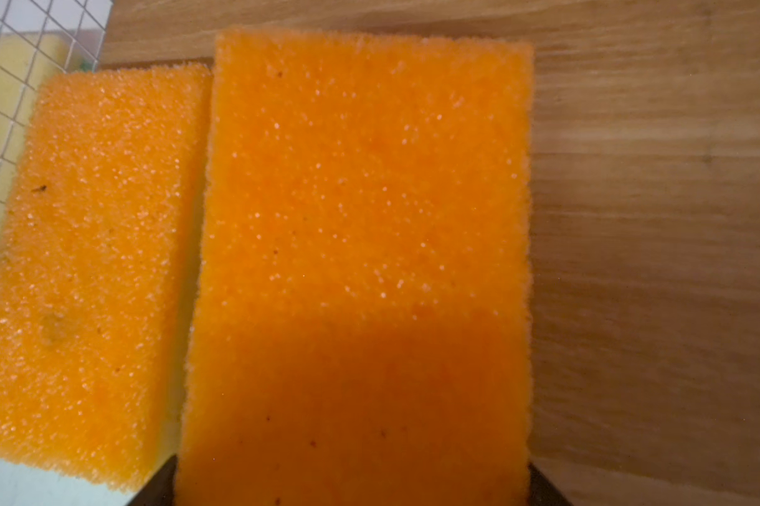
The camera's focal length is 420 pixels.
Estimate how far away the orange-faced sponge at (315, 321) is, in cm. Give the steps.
Actual span: about 6.7 cm
Edges: (193, 321), (529, 321)
Span in pixels = 529 - 193 = 336 px
Distance = focal length * actual span / span in pixels = 420 * 6.7 / 336 = 8.4 cm
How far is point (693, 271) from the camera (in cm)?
10.4
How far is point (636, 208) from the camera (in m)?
0.111
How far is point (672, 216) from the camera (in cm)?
10.8
